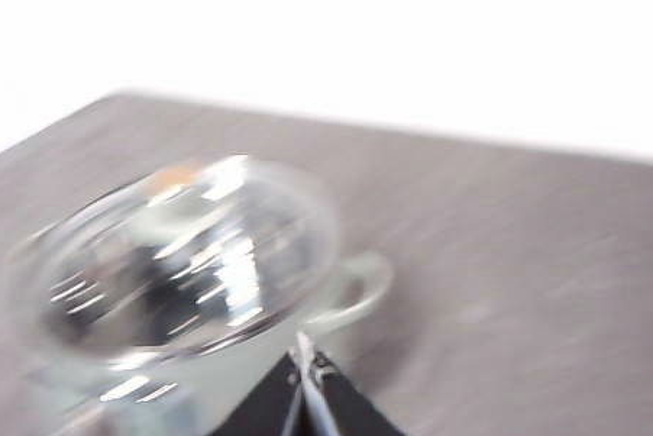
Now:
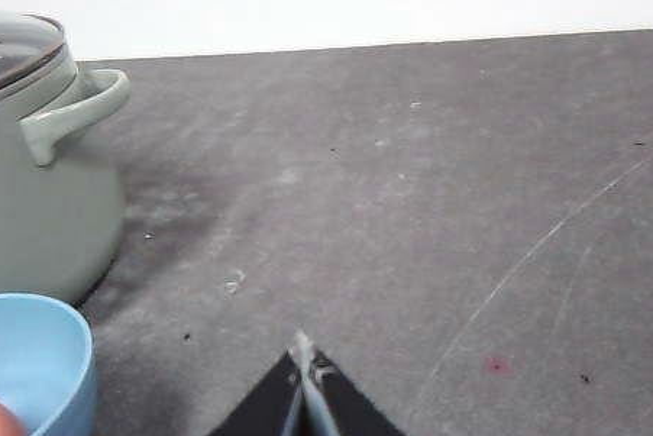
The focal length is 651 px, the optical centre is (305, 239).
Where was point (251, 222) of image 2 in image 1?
[447, 359]
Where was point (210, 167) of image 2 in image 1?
[412, 283]
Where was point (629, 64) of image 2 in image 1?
out of view
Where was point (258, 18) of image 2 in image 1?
[461, 106]
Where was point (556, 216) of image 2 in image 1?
out of view
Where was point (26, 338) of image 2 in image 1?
out of view
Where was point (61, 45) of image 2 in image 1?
[332, 242]
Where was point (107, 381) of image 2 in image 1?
out of view
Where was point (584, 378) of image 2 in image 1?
out of view
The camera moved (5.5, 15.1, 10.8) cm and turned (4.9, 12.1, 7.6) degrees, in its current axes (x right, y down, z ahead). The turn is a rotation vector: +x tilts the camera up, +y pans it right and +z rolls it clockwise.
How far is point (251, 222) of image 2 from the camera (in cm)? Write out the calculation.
In image 1: (447, 359)
Lens distortion: small
With the camera's turn undone = (447, 359) rotated by (-4.9, -12.1, -7.6) degrees = (327, 403)
Parallax in y = 403 − 222 = 181 px
Pixels from centre = 403 − 239 = 164 px
Depth = (focal length × move down − pixels from centre × move ahead) / parallax = (651 × 15.1 − 164 × 10.8) / 181 = (9830.1 − 1771.2) / 181 = 8058.9 / 181 = 44.5 cm
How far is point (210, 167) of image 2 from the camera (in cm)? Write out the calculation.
In image 1: (412, 283)
Lens distortion: small
With the camera's turn undone = (412, 283) rotated by (-4.9, -12.1, -7.6) degrees = (283, 333)
Parallax in y = 333 − 167 = 166 px
Pixels from centre = 333 − 239 = 94 px
Depth = (focal length × move down − pixels from centre × move ahead) / parallax = (651 × 15.1 − 94 × 10.8) / 166 = (9830.1 − 1015.2) / 166 = 8814.9 / 166 = 53.1 cm
